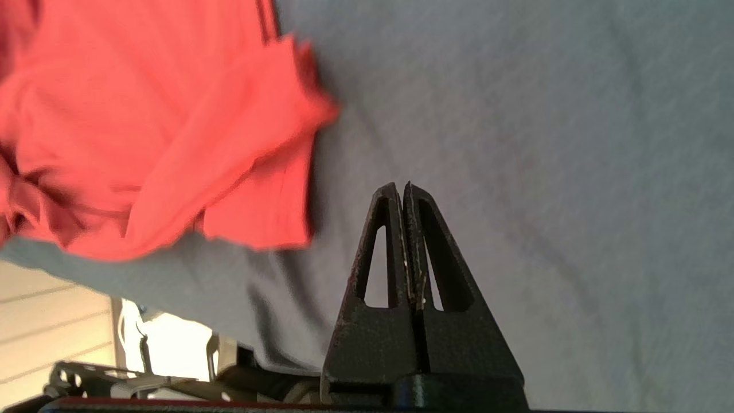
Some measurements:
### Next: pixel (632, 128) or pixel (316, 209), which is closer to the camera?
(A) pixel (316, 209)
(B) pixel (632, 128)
B

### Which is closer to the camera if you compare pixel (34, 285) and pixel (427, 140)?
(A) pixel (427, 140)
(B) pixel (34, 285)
A

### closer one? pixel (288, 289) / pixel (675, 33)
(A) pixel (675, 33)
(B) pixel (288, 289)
A

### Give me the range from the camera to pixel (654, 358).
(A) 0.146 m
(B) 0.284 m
A

